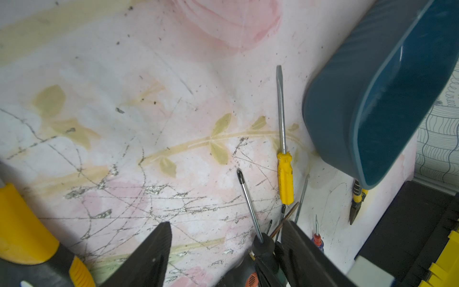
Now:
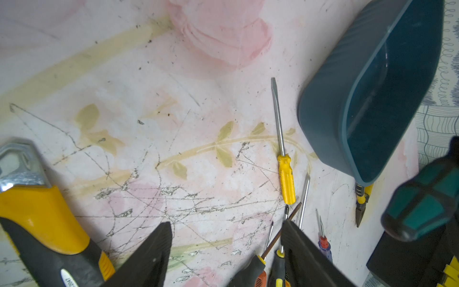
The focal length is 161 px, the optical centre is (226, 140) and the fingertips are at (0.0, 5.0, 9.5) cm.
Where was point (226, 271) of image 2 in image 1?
[216, 269]
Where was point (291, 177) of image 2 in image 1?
[290, 176]
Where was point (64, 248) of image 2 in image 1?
[24, 257]
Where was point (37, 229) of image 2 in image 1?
out of view
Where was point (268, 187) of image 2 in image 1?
[265, 186]
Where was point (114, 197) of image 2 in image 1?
[89, 196]
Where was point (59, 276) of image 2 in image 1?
out of view
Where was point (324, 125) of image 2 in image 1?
[333, 123]
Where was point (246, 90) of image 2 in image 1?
[248, 78]
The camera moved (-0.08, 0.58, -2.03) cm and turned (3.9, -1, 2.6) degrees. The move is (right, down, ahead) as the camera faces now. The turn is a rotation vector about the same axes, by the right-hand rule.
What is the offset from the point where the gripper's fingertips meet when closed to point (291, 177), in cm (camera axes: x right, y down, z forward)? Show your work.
In image 1: (290, 176)
Lens distortion: small
Corrected for the turn = (290, 176) rotated by (-3.9, 1, -2.6) degrees = (296, 185)
Disparity in y = 185 − 177 = 8 px, too small to triangulate
Depth by eye ≈ 21.4 cm
Right of the camera ≈ 8.6 cm
Down from the camera ≈ 4.6 cm
From the fingertips = (right, down, depth) − fingertips = (8.6, 4.6, 21.4) − (0.0, 5.0, 9.5) = (8.6, -0.4, 11.9) cm
Would the fingertips close on that exact spot? no
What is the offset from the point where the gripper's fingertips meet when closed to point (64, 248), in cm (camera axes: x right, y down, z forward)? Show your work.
In image 1: (24, 257)
Lens distortion: small
Corrected for the turn = (24, 257) rotated by (-3.9, 1, -2.6) degrees = (26, 281)
Disparity in x = 26 − 64 = -38 px
Pixels from centre = 26 − 226 = -200 px
Depth = (focal length × move right − pixels from centre × move ahead) / disparity = (161 × (-0.08) − (-200) × (-2.03)) / (-38) = (-12.88 − 406) / (-38) = -418.88 / (-38) = 11.0 cm
Right of the camera ≈ -11.1 cm
Down from the camera ≈ 6.9 cm
From the fingertips = (right, down, depth) − fingertips = (-11.1, 6.9, 11.0) − (0.0, 5.0, 9.5) = (-11.1, 1.9, 1.5) cm
Would the fingertips close on that exact spot? no
